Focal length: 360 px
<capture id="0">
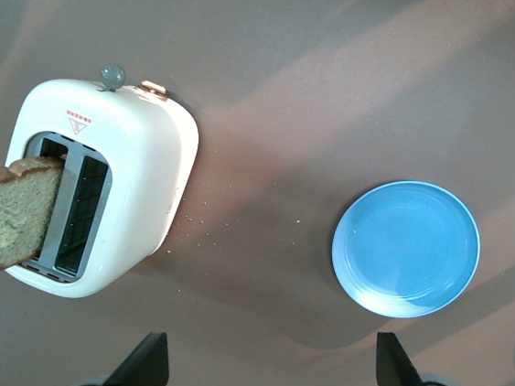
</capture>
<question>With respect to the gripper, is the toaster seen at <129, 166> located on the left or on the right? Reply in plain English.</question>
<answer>Hmm, left.</answer>
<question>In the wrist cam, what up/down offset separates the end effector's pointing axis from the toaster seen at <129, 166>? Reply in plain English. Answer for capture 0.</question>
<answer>Shift 3.3 in up to line up.</answer>
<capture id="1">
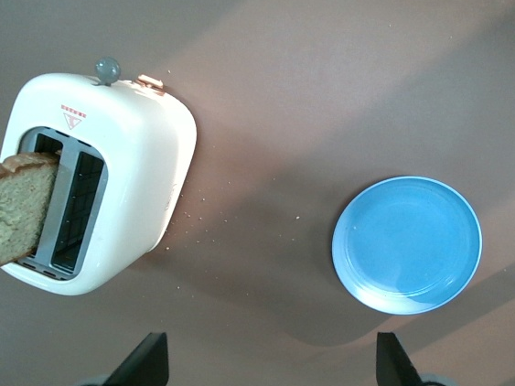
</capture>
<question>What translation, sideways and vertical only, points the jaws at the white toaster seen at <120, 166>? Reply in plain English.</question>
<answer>Move 6.1 in left and 3.3 in up to align with the white toaster seen at <120, 166>.</answer>
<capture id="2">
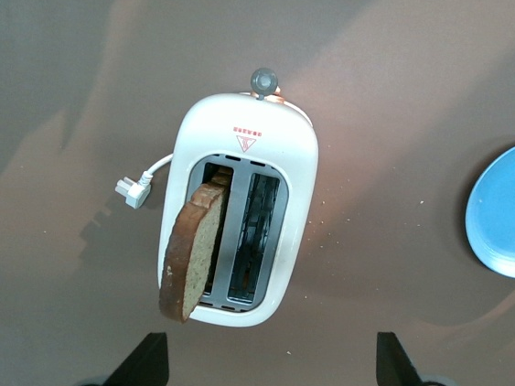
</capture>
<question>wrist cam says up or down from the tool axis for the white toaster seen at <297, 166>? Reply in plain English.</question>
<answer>Shift up, then it points at the white toaster seen at <297, 166>.</answer>
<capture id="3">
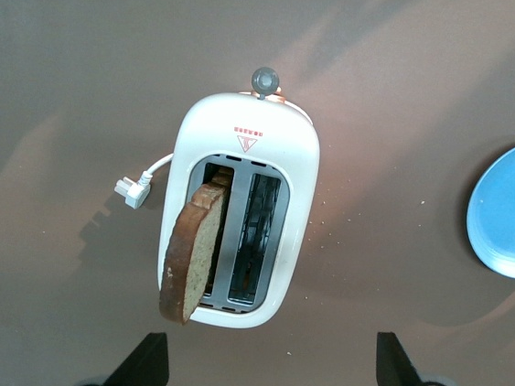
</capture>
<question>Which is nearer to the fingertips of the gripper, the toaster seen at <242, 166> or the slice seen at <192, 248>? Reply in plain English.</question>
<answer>Pretty sure it's the slice.</answer>
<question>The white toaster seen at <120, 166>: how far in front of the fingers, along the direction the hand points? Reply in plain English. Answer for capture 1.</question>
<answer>About 6.8 in along the axis.</answer>
